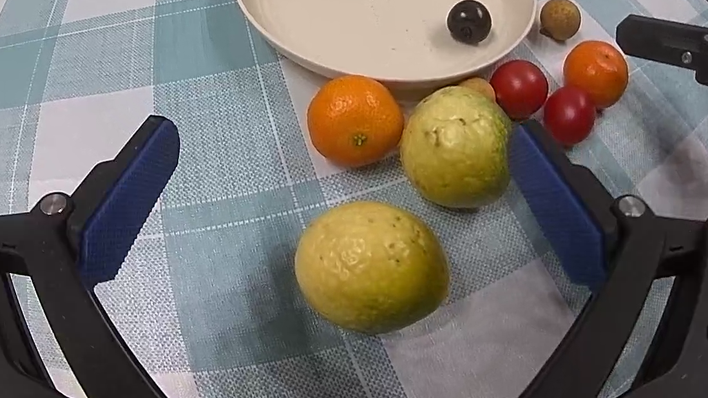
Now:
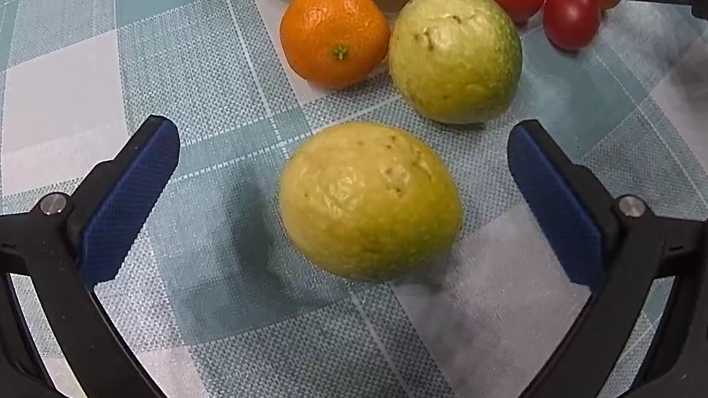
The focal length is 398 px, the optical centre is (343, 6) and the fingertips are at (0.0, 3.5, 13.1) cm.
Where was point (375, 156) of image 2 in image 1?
[382, 232]
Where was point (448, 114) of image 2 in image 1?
[446, 199]
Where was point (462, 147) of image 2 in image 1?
[456, 226]
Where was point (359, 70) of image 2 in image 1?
[373, 154]
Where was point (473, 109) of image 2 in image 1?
[468, 197]
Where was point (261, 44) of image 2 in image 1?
[287, 119]
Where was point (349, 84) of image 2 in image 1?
[363, 164]
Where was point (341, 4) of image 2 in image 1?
[364, 98]
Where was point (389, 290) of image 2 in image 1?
[379, 343]
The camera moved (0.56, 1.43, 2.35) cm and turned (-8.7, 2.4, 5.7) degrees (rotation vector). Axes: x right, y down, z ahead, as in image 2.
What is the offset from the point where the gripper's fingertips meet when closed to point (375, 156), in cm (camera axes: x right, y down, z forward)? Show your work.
Match in image 1: (382, 232)
Lens distortion: too large to triangulate
Depth ≈ 10.5 cm
Right of the camera ≈ 0.9 cm
Down from the camera ≈ 4.2 cm
Offset = (right, down, depth) − fingertips = (0.9, 4.2, 10.5) − (0.0, 3.5, 13.1) = (0.9, 0.7, -2.6) cm
Between the fingers? maybe
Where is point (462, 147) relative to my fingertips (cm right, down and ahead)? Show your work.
Match in image 1: (456, 226)
Lens distortion: too large to triangulate
Depth ≈ 15.7 cm
Right of the camera ≈ 5.1 cm
Down from the camera ≈ 6.0 cm
Offset = (right, down, depth) − fingertips = (5.1, 6.0, 15.7) − (0.0, 3.5, 13.1) = (5.1, 2.5, 2.6) cm
Between the fingers? no
